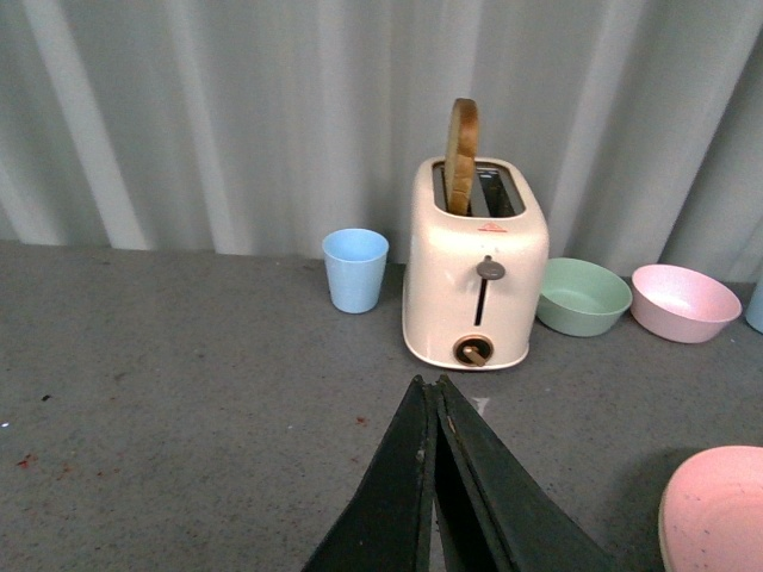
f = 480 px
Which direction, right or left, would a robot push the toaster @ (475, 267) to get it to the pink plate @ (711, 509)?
right

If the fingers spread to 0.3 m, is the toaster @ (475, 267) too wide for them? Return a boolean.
false

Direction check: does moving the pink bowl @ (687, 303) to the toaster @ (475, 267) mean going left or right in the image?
left

